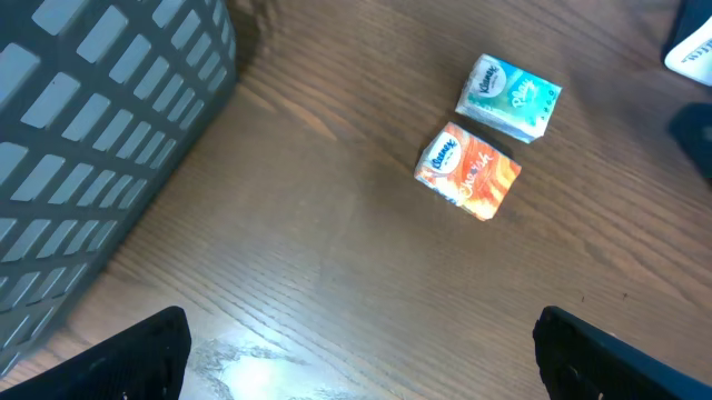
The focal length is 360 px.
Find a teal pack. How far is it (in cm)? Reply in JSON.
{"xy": [507, 99], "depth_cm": 30.6}
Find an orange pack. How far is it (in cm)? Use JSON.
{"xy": [463, 170], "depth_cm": 29.9}
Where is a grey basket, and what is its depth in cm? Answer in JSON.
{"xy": [117, 67], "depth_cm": 17.7}
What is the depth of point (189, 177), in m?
0.32
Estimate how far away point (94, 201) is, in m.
0.22
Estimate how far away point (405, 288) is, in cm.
31.3
